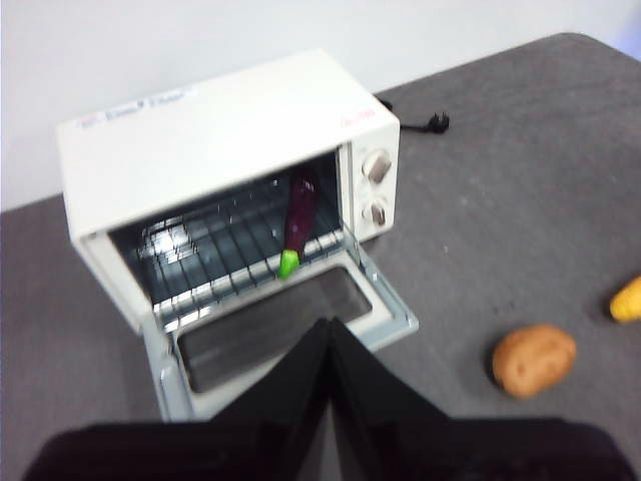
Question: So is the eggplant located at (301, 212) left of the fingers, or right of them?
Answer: left

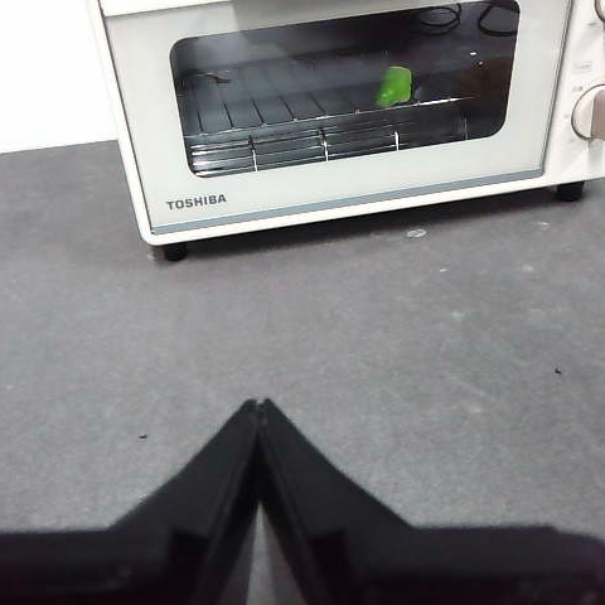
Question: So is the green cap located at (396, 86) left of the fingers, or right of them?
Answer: right

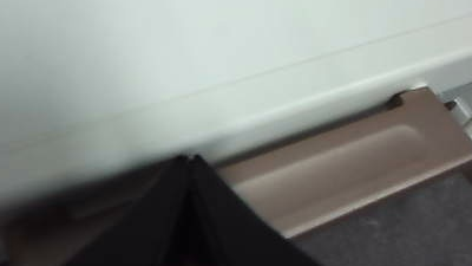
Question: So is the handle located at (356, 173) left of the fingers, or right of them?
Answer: right

